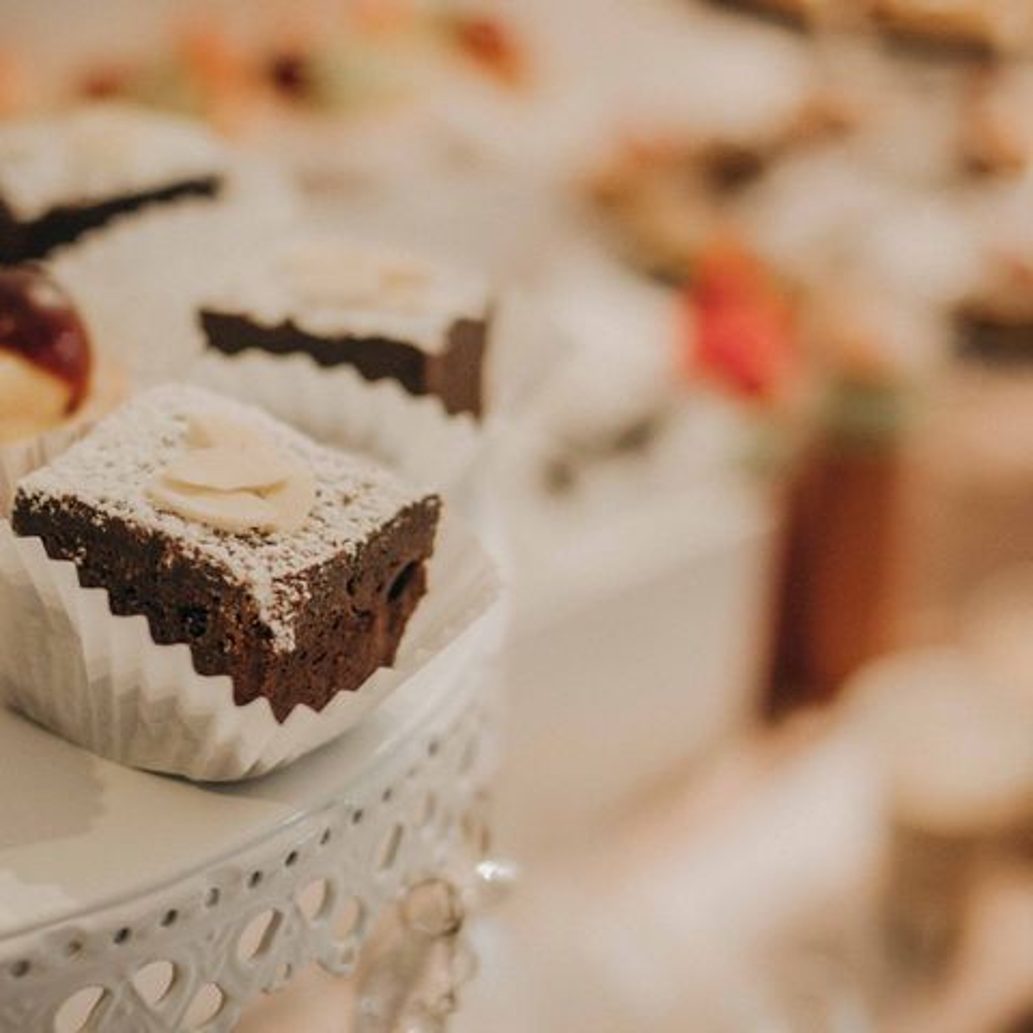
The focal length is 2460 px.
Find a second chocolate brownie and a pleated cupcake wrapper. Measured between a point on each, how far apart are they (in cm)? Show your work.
Second chocolate brownie: pixel (360, 317), depth ≈ 33.6 cm
Pleated cupcake wrapper: pixel (121, 655), depth ≈ 26.7 cm
Difference across the image ≈ 5.0 cm
Depth difference = 33.6 − 26.7 = 6.9 cm
Straight-line distance = √(difference across the image² + depth difference²) = √(5.0² + 6.9²) = 8.5 cm
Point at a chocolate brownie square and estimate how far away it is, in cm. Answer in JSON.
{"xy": [231, 562], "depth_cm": 26.8}
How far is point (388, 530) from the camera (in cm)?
28.0
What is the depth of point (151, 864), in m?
0.254
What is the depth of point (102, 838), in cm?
25.8
